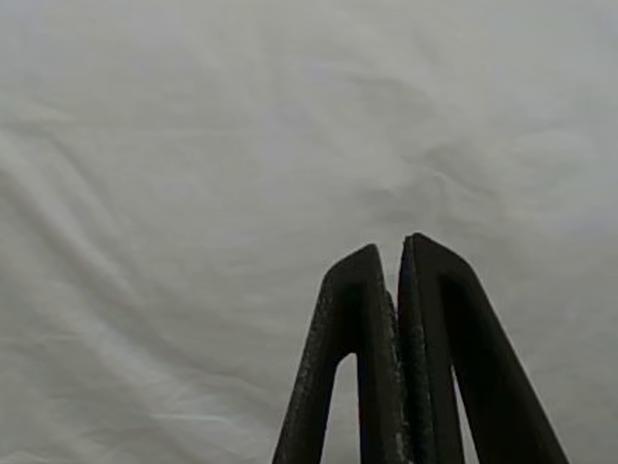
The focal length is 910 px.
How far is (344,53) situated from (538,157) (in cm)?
12.4

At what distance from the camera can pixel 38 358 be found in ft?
1.917

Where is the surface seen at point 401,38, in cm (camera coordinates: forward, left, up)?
(53.5, -5.3, 10.9)

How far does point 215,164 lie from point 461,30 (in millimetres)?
160

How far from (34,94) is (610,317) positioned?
0.356 metres

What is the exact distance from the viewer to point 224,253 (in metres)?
0.537

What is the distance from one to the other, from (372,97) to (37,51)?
197 mm

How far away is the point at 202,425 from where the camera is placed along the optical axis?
1.892 feet

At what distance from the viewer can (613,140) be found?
514 mm

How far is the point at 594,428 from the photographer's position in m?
0.546

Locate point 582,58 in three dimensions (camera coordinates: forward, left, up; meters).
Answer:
(0.526, -0.154, 0.097)

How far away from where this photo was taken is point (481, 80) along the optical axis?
0.525 metres

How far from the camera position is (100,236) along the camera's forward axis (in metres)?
0.545

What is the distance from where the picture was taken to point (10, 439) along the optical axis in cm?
61.6

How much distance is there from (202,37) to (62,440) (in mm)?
279

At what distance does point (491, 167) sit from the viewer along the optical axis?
518 mm

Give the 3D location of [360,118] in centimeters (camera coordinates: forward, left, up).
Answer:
(52.8, -3.0, 6.3)

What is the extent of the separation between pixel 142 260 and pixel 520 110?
9.17 inches
